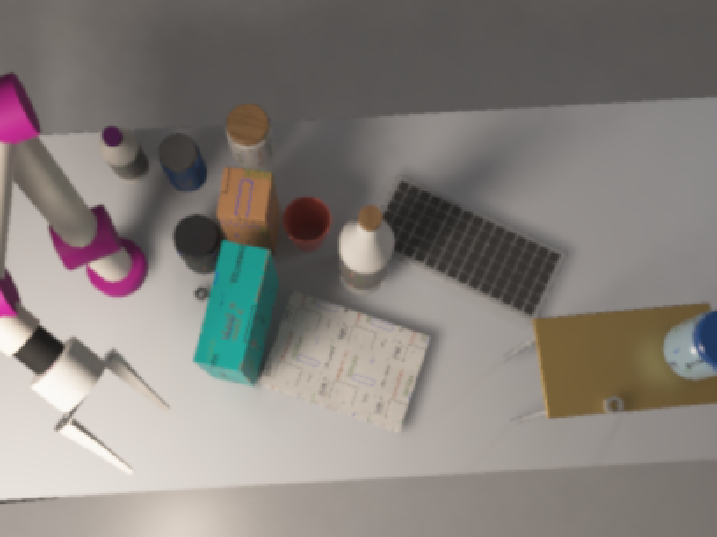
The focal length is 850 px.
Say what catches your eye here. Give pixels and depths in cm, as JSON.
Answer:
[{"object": "jar", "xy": [250, 136], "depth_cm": 129.3}, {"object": "bottle", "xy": [364, 251], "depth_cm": 115.1}, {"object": "book", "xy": [345, 360], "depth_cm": 131.1}]

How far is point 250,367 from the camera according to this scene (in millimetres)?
1216

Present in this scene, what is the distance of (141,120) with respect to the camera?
2.19 m

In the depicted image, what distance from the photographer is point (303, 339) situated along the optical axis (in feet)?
4.32

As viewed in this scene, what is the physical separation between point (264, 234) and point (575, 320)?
466 mm

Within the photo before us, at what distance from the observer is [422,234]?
1.37 metres

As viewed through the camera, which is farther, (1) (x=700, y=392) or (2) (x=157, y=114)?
(2) (x=157, y=114)

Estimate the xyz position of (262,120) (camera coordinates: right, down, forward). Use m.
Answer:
(-0.147, -0.227, 1.300)

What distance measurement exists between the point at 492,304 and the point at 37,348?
698 mm

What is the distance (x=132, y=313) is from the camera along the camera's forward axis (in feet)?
4.40

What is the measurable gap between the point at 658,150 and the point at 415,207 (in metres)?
0.42

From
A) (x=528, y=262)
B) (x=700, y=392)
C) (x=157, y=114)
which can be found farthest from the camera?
(x=157, y=114)

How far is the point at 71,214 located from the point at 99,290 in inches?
10.99

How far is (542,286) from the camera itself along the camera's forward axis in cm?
135.3

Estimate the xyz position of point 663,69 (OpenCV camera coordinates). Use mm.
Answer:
(794, -519, 2262)

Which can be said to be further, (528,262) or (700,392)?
(528,262)

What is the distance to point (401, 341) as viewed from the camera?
1.32 m

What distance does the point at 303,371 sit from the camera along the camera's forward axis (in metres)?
1.30
